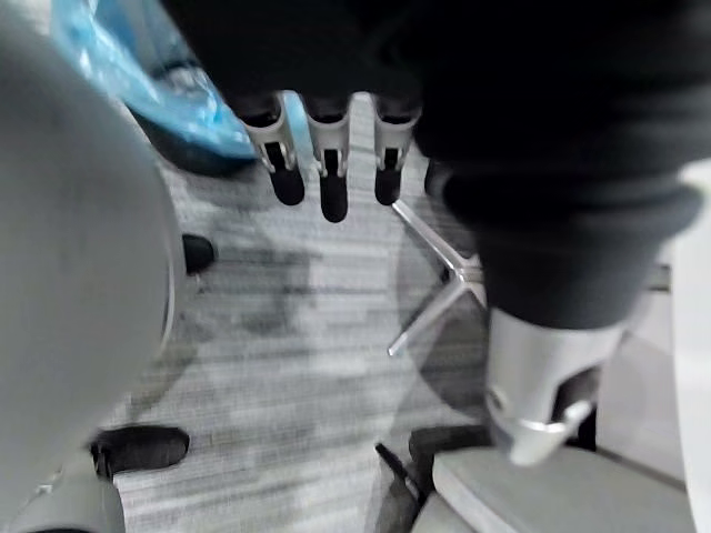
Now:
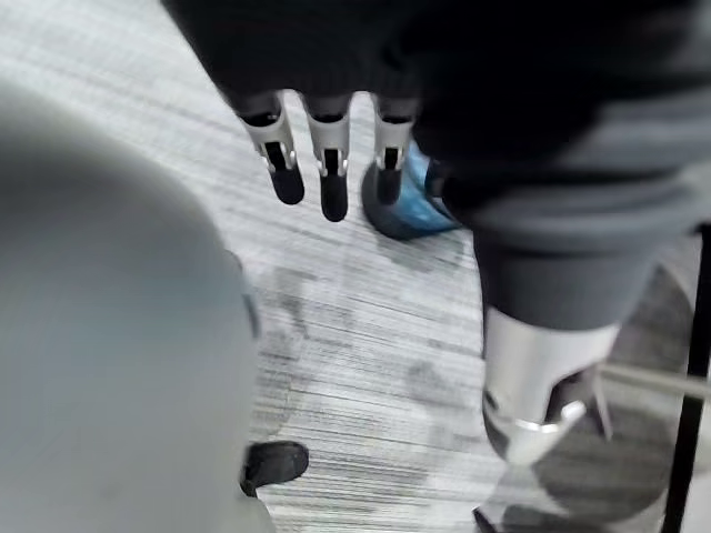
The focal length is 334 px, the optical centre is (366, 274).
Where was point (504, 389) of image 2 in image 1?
on the gripper
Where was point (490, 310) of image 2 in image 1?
on the gripper
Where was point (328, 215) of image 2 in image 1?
on the gripper
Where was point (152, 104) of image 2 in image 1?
out of view
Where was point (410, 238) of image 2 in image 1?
[225, 171]
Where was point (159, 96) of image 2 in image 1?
out of view
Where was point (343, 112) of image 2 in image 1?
on the gripper
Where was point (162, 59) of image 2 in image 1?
out of view
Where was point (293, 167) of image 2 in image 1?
on the gripper
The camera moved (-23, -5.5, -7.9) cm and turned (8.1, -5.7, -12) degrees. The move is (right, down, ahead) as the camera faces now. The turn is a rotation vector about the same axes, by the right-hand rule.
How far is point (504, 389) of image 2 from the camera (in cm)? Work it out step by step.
Match in image 1: it moves with the camera, so can't triangulate
Depth ≈ 7.8 cm
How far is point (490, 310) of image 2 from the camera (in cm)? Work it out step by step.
Match in image 1: it moves with the camera, so can't triangulate
Depth ≈ 7.2 cm
